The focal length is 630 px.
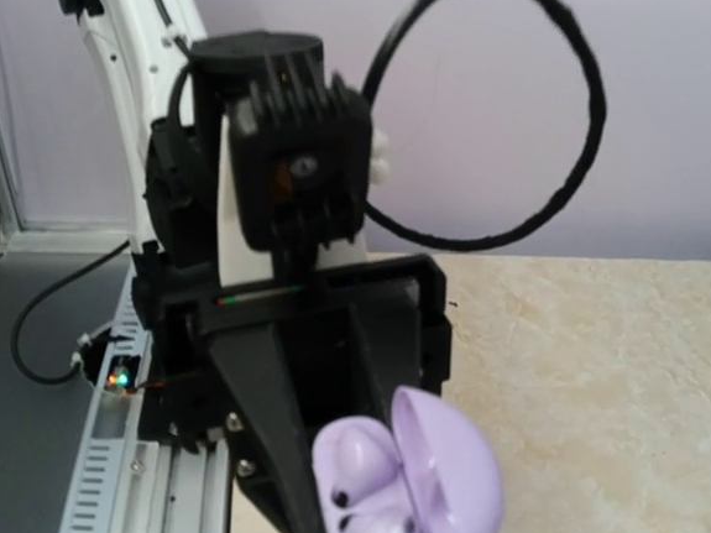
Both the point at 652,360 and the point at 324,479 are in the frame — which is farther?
the point at 652,360

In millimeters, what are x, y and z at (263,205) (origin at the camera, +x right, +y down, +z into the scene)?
(-23, -16, 160)

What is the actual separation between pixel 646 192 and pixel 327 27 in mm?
468

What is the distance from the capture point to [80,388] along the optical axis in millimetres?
551

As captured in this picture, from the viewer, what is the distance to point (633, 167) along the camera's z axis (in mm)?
761

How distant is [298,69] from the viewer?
0.149 metres

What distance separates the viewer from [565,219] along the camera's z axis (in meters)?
0.807

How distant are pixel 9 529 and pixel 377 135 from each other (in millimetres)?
447

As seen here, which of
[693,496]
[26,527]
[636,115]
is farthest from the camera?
[636,115]

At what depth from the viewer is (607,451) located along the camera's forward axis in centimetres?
54.8

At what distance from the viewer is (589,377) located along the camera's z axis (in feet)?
2.029

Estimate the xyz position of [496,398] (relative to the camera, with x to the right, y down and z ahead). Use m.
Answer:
(0.135, 0.126, 0.587)

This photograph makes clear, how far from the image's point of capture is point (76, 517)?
1.480ft

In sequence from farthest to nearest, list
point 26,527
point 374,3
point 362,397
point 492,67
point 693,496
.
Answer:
point 492,67, point 374,3, point 693,496, point 26,527, point 362,397

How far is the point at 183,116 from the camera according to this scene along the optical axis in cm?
33.2

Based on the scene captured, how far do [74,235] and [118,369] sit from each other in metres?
0.227

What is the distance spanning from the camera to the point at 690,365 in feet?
2.102

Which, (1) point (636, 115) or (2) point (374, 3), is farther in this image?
(1) point (636, 115)

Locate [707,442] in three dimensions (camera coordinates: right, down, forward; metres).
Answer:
(0.347, 0.172, 0.561)

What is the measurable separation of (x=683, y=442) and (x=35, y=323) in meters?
0.661

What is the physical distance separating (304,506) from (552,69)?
2.061 ft

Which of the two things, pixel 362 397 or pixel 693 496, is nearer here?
pixel 362 397

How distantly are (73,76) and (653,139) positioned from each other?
0.680 meters
